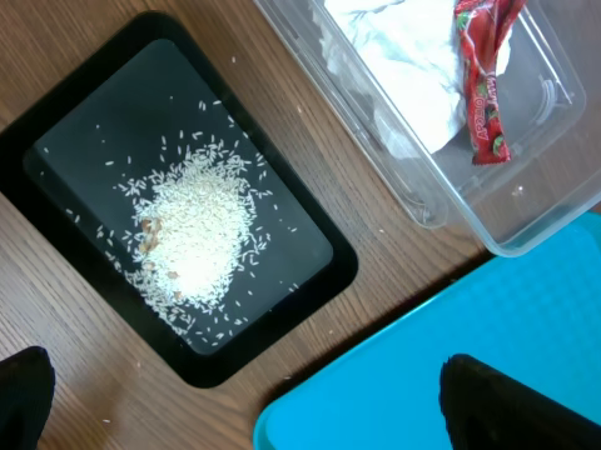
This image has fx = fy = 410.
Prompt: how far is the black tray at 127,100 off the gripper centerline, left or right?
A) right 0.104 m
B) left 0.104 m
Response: B

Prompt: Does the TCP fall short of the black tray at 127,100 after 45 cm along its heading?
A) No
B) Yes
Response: A

